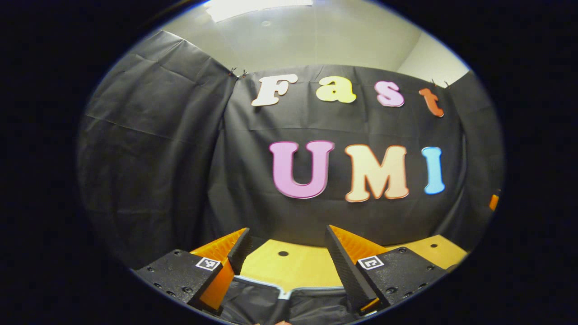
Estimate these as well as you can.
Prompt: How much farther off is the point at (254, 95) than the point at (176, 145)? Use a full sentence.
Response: In this image, the point at (254, 95) is behind the point at (176, 145) by roughly 285 mm.

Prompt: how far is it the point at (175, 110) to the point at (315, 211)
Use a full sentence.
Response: As the crow flies, the point at (175, 110) to the point at (315, 211) is 883 mm.

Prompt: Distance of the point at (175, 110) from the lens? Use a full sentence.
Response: By my estimate, the point at (175, 110) is 499 mm from the camera.

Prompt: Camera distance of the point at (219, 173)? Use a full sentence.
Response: The point at (219, 173) appears at a camera distance of 778 mm.

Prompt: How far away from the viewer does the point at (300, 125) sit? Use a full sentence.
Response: The point at (300, 125) appears at a camera distance of 700 mm.

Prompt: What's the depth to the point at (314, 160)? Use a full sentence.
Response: By my estimate, the point at (314, 160) is 628 mm from the camera.

